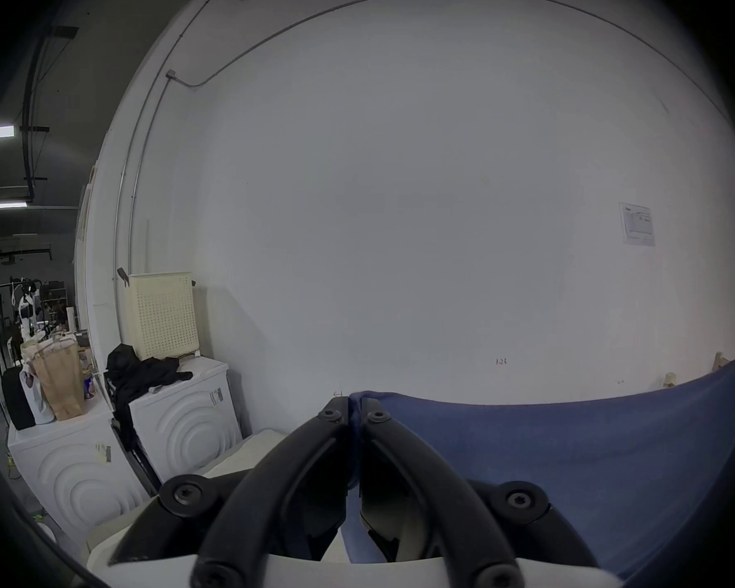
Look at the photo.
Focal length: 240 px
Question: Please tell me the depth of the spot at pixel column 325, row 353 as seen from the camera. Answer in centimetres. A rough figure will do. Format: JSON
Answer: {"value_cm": 96}

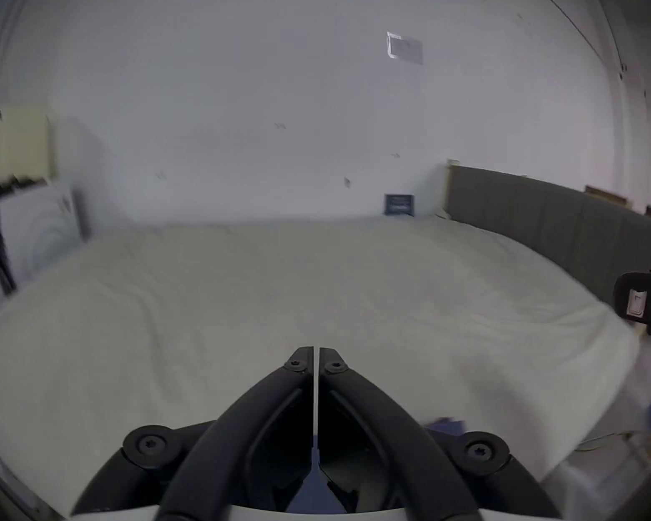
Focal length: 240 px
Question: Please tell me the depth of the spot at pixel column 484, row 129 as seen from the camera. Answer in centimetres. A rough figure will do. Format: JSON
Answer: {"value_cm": 114}

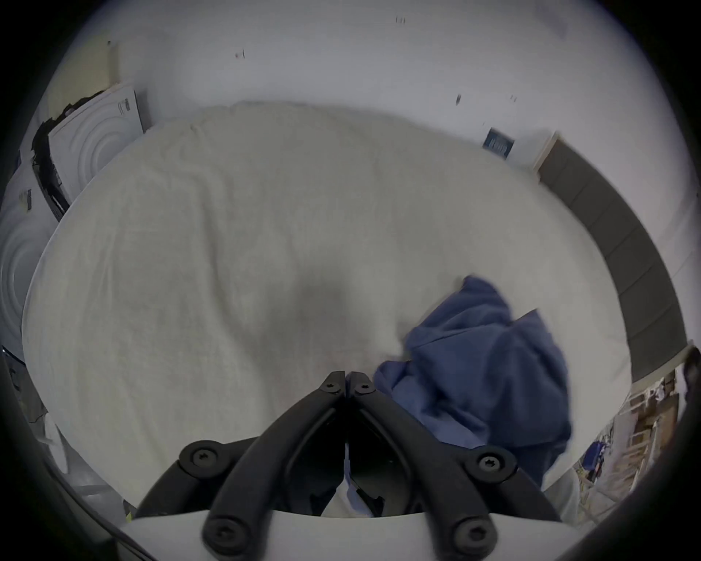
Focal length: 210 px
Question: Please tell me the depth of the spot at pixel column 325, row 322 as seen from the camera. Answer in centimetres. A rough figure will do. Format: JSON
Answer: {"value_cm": 18}

